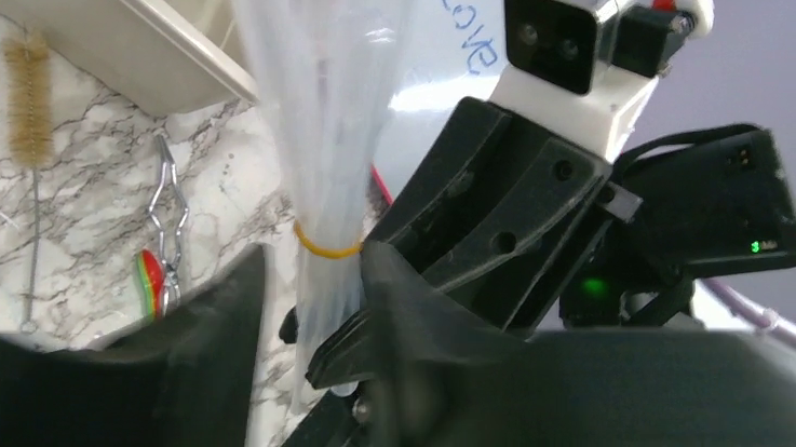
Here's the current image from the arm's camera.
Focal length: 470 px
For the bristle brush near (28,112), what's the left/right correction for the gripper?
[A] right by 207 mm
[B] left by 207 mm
[B]
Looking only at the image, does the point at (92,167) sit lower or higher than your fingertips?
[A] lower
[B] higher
[B]
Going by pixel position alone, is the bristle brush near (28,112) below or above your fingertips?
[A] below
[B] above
[B]
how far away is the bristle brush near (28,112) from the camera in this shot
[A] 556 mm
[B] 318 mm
[B]
